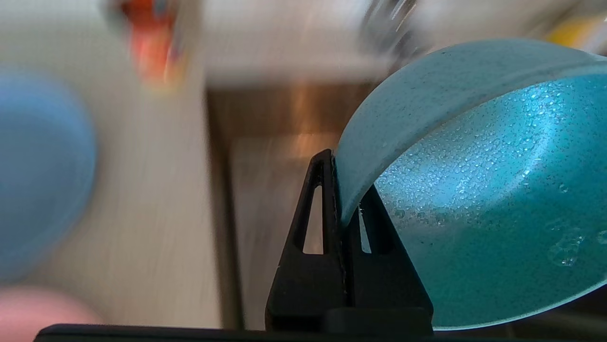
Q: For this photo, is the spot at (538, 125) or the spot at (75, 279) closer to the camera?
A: the spot at (538, 125)
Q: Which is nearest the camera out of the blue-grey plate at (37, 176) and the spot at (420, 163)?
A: the spot at (420, 163)
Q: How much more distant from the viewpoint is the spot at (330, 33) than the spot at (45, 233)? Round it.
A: ~18 centimetres
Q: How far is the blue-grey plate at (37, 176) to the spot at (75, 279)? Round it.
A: ~12 centimetres
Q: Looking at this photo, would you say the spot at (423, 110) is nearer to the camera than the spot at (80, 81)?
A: yes
